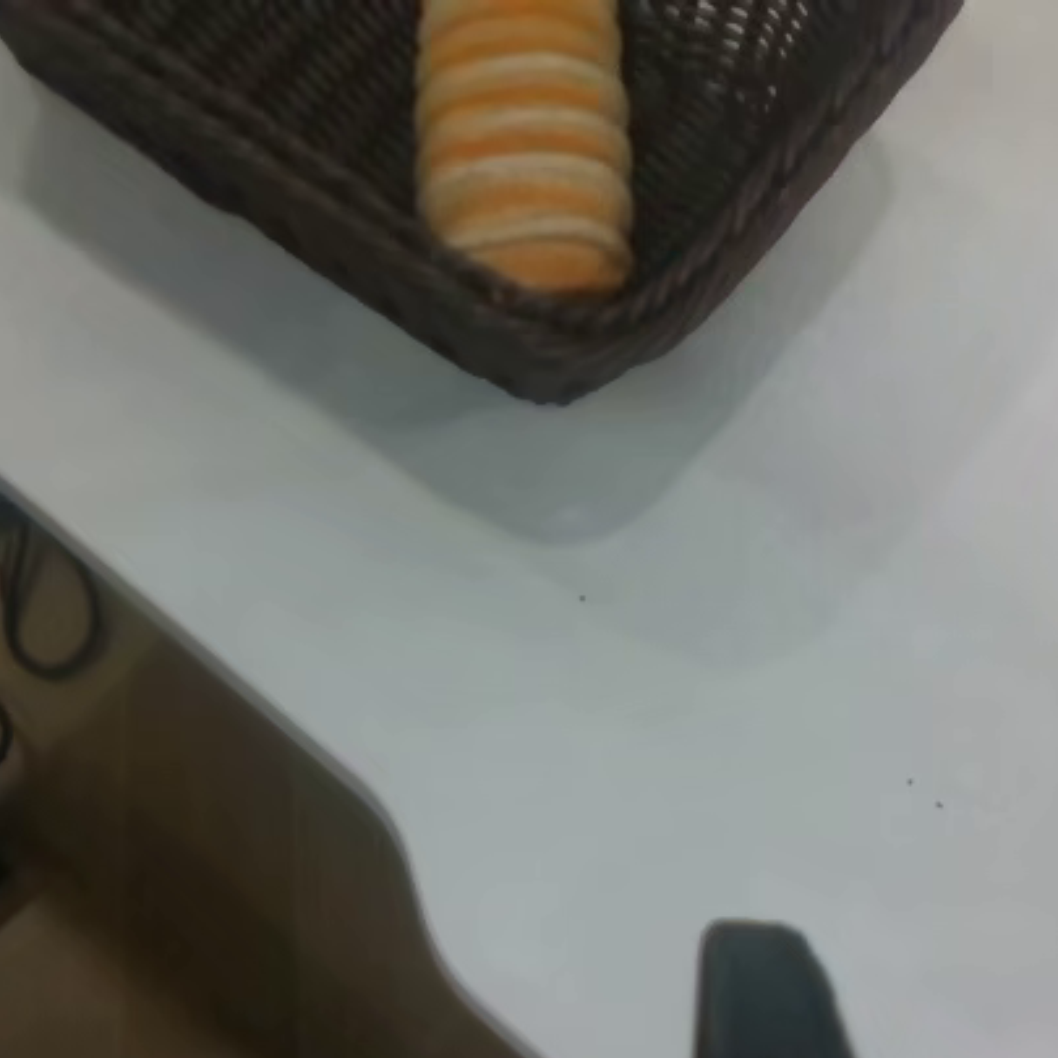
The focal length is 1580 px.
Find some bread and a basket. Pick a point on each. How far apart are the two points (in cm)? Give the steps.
Bread: pixel (521, 118), depth ~ 45.3 cm
Basket: pixel (719, 131), depth ~ 51.6 cm
Difference across the image ~ 7.0 cm
Depth difference = 51.6 - 45.3 = 6.3 cm
Distance = sqrt(difference across the image**2 + depth difference**2) = sqrt(7.0**2 + 6.3**2) = 9.4 cm
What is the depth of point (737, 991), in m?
0.112
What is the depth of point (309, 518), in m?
0.474
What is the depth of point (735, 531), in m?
0.476
